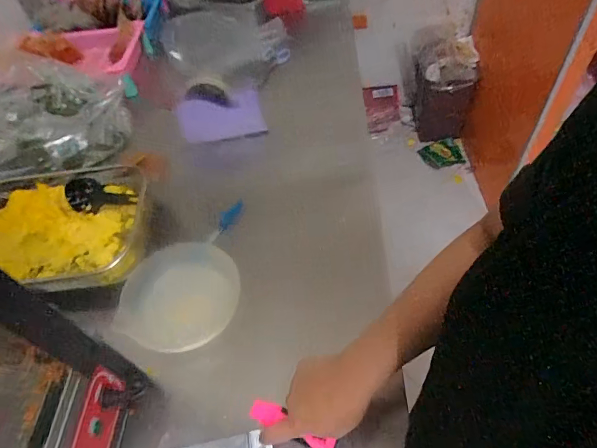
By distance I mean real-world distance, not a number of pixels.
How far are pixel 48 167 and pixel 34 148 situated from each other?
3.2 centimetres

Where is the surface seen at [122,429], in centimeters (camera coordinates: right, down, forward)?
(-20.2, 23.7, 47.4)

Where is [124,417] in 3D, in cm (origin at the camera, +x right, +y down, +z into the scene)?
(-20.1, 22.5, 47.8)

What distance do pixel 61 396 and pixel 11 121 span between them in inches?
15.20

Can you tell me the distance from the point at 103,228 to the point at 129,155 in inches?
5.03

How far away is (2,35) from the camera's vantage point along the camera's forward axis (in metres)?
0.52

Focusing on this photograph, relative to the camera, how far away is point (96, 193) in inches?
25.30

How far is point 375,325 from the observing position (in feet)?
1.33

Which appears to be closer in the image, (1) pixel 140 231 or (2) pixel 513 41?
(1) pixel 140 231

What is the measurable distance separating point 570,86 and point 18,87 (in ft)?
3.75

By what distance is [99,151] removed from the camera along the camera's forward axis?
621 mm

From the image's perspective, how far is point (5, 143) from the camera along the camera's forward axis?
1.960 ft

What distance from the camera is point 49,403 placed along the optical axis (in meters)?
0.44

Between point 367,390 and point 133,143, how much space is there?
480mm

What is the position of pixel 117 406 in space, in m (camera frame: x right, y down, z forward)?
(-0.209, 0.211, 0.476)

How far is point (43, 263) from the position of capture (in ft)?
2.17

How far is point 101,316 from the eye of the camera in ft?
1.75

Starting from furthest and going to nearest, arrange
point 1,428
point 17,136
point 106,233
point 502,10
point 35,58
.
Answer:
point 502,10, point 106,233, point 17,136, point 35,58, point 1,428

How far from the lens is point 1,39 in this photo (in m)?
0.52

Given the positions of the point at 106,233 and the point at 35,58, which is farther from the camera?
the point at 106,233

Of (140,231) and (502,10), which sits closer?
(140,231)

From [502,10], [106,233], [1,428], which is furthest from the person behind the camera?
[502,10]

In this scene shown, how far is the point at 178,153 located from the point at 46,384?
36.1 cm
